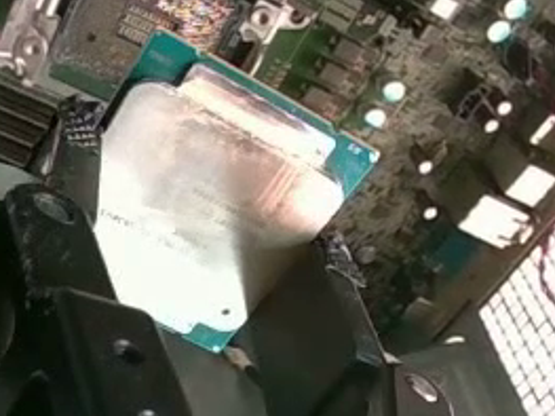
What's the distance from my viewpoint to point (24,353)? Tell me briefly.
Along the camera's viewing axis, point (24,353) is 3.4 in out.

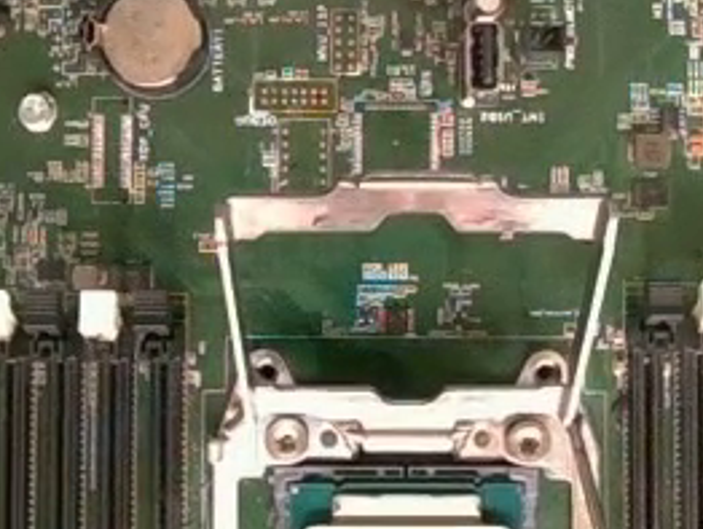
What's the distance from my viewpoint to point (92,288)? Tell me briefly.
Along the camera's viewing axis, point (92,288) is 8.4 in out.

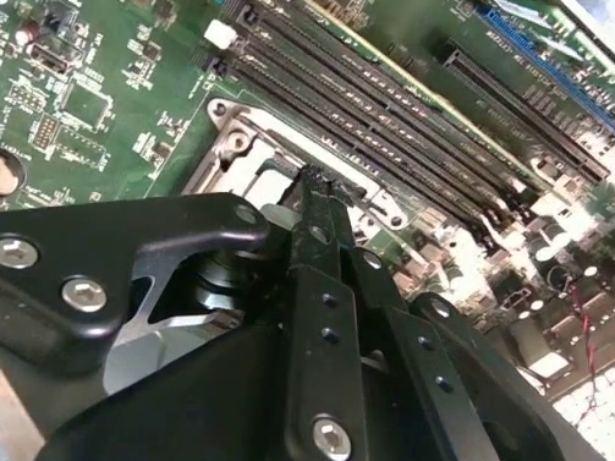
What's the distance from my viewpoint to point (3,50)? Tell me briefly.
Along the camera's viewing axis, point (3,50) is 6.9 in out.

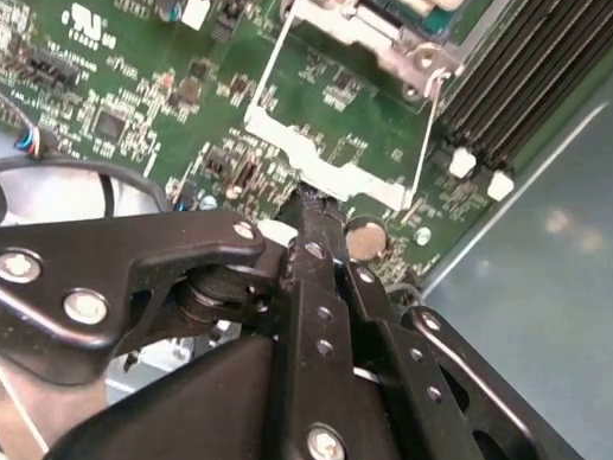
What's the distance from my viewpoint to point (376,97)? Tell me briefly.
Along the camera's viewing axis, point (376,97) is 7.6 in out.

